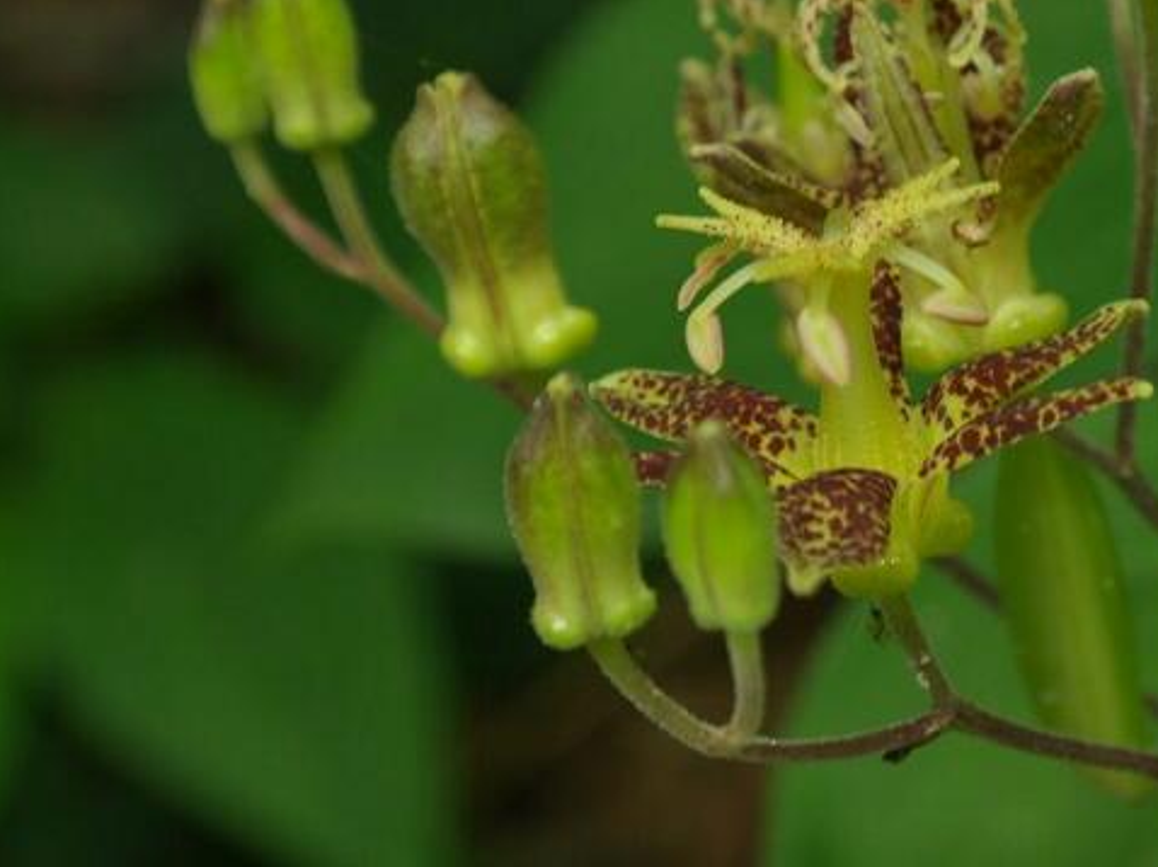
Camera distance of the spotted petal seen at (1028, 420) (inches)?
8.2
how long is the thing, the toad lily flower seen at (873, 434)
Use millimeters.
27
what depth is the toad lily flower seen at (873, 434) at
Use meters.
0.215
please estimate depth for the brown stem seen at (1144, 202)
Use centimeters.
22.2
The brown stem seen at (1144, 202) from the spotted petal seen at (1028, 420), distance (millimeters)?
20
